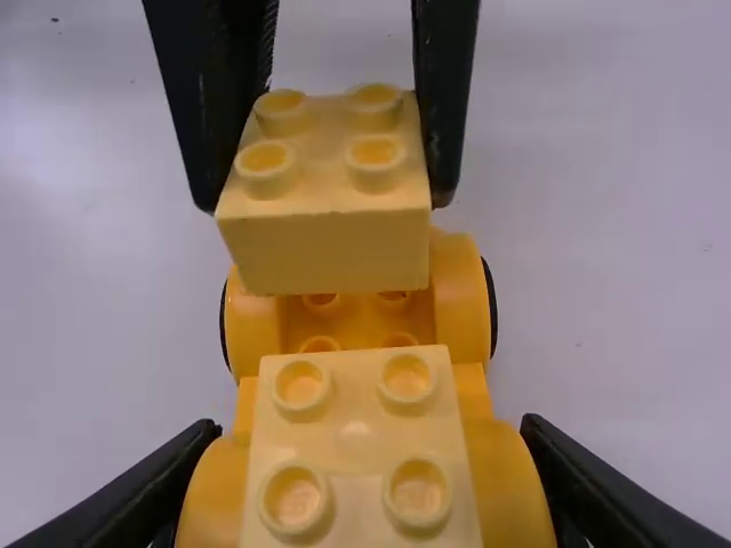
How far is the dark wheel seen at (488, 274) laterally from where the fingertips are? 1.1 in to the right
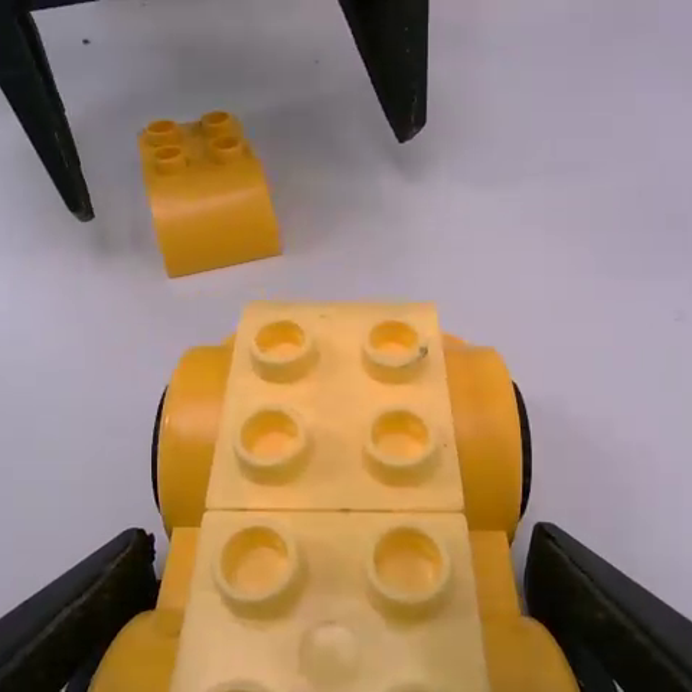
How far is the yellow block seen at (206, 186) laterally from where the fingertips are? 1.4 in to the left
